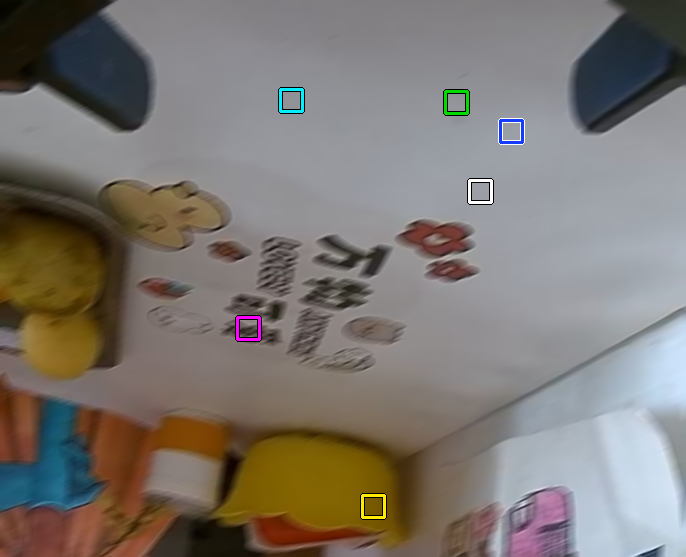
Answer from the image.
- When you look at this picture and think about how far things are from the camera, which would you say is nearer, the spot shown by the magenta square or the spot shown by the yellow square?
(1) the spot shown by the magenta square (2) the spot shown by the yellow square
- 1
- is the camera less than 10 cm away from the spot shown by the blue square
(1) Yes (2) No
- 2
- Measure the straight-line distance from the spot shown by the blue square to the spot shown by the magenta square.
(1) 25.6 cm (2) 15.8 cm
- 1
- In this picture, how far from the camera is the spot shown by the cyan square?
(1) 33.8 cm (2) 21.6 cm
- 2
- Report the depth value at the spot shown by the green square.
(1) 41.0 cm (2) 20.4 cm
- 2
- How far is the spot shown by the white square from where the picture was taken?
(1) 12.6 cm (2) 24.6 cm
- 2
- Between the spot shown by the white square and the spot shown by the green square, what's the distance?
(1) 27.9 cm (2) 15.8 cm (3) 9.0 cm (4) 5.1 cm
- 4
